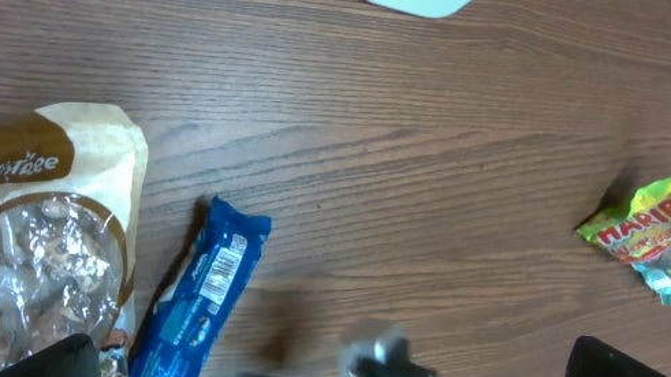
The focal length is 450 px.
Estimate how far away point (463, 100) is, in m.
0.413
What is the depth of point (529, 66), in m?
0.442
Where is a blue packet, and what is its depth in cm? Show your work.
Pixel: (194, 305)
Edges: (154, 314), (212, 344)
Size in the image = √((212 − 154)² + (344 − 314)²) = 65 px
True size ≈ 4.3 cm
Depth = focal length × true size ÷ size in the image = 450 × 4.3 ÷ 65 = 29.8 cm
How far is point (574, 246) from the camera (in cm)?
48.2
